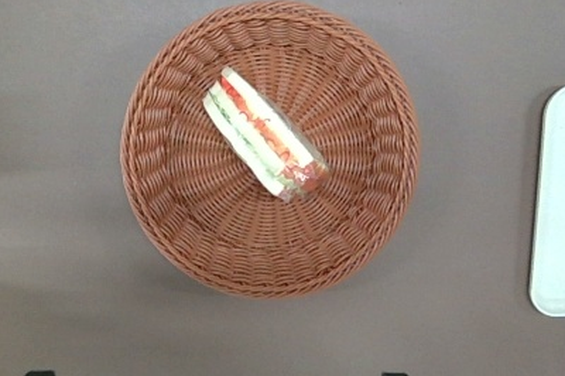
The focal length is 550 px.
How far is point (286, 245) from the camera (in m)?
0.598
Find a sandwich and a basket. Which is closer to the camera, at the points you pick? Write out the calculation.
Sandwich: pixel (263, 134), depth ≈ 48.4 cm
Basket: pixel (161, 184), depth ≈ 57.2 cm
Depths: 48.4 < 57.2
Closer to the camera: sandwich
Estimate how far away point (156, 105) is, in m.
0.540
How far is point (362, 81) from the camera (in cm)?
54.9
